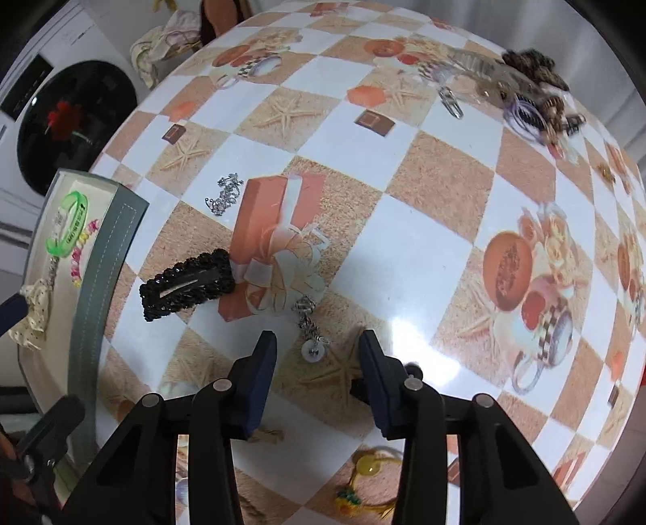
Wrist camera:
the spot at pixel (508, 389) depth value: 11 centimetres
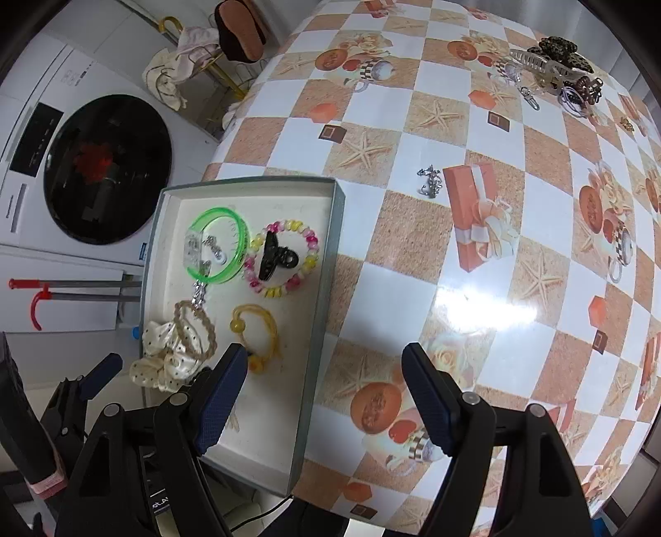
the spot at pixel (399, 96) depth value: 21 centimetres
